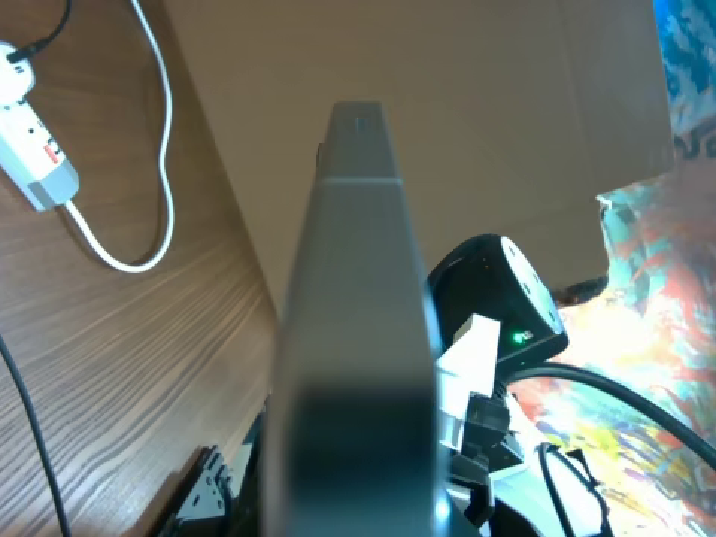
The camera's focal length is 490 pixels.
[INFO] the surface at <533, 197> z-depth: 88.1 centimeters
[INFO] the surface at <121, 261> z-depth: 57.7 centimeters
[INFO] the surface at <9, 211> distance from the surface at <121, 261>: 14.4 centimeters
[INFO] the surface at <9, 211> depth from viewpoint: 44.7 centimeters
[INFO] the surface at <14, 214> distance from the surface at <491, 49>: 73.3 centimeters
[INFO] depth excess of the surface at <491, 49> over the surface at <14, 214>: 36.5 centimeters
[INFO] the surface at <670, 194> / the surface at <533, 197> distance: 176.9 centimeters
